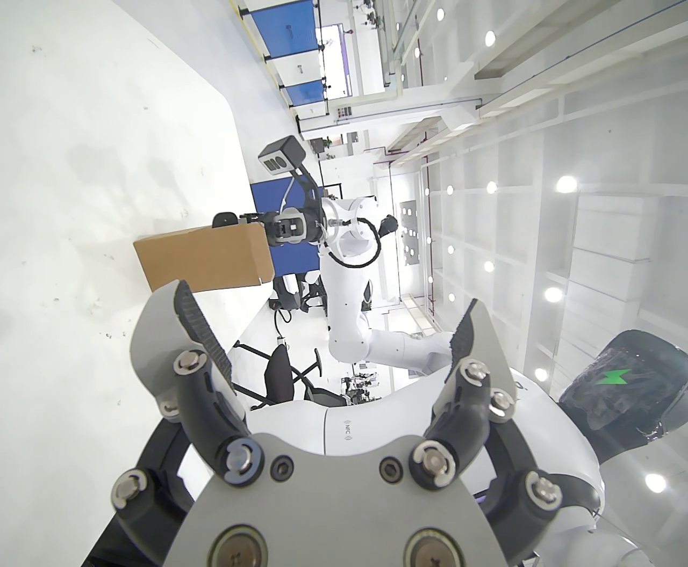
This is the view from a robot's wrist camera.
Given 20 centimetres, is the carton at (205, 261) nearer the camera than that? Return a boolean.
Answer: False
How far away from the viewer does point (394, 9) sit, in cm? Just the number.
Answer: 516.4
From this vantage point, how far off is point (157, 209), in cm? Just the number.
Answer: 38.2
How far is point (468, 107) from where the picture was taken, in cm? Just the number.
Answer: 502.2
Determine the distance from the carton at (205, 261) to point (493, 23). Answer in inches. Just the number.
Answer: 244.2
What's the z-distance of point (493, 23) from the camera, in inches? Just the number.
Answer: 149.4
